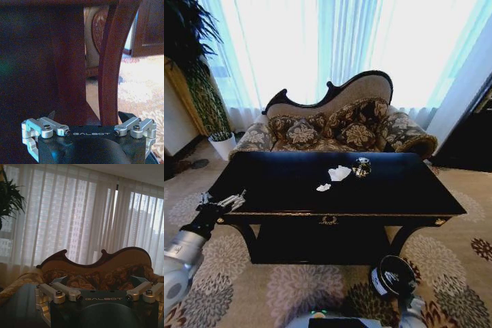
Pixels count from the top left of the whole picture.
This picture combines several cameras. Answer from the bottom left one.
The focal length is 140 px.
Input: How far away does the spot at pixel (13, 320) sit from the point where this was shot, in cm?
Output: 36.1 centimeters or so.
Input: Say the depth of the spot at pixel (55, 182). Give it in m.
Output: Roughly 2.401 meters from the viewpoint.
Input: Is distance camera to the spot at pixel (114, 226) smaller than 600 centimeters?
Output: yes
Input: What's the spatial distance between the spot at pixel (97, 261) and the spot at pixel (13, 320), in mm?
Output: Around 1649 millimeters, point to point.
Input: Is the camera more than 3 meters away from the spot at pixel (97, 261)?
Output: no
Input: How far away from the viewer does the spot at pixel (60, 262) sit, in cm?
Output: The depth is 184.3 centimeters.
